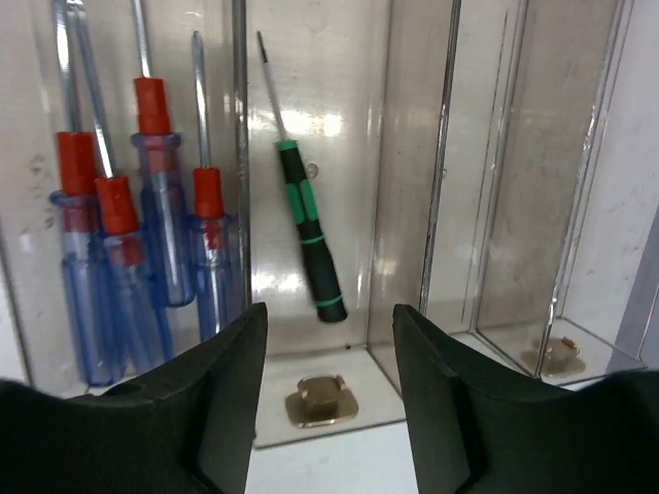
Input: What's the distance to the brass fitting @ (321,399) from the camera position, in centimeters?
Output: About 20.8 cm from the camera.
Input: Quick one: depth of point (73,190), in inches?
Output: 6.5 in or so.
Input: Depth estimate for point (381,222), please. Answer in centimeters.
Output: Depth: 23.4 cm.
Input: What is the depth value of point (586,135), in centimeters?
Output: It's roughly 18.4 cm from the lens.
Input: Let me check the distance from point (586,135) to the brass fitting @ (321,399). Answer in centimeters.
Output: The distance is about 18.0 cm.
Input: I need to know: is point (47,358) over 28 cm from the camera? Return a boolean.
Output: False
